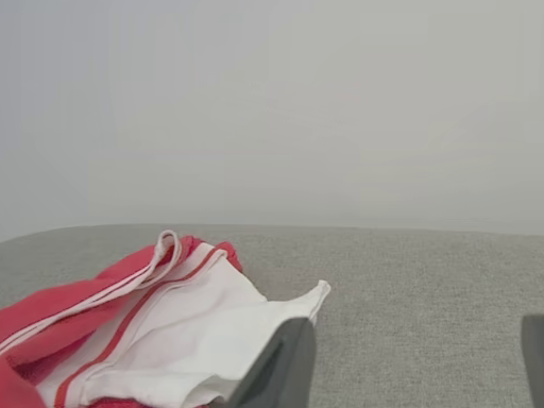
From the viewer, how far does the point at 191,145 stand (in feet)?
1.818

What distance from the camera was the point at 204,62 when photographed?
51.5 cm

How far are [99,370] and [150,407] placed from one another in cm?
3.6

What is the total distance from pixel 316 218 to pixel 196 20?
21.2 cm

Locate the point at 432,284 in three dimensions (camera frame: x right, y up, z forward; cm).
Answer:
(10.3, -5.2, 32.8)

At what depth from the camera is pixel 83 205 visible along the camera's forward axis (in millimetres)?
610

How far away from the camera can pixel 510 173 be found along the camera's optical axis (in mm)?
495

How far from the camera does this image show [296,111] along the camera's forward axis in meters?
0.515

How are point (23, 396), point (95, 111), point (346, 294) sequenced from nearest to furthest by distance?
1. point (23, 396)
2. point (346, 294)
3. point (95, 111)

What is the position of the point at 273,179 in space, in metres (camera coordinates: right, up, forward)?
(0.003, 0.025, 0.550)

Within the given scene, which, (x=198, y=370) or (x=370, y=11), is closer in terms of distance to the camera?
(x=198, y=370)

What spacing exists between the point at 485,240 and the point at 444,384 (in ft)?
0.535

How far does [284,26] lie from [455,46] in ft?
0.501

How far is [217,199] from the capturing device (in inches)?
22.57

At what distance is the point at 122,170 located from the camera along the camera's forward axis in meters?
0.582

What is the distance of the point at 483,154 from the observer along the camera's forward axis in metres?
0.492

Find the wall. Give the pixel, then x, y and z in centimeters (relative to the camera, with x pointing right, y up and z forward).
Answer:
(428, 36), at (13.7, 15.2, 46.1)

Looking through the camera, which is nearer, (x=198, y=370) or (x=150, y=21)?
(x=198, y=370)
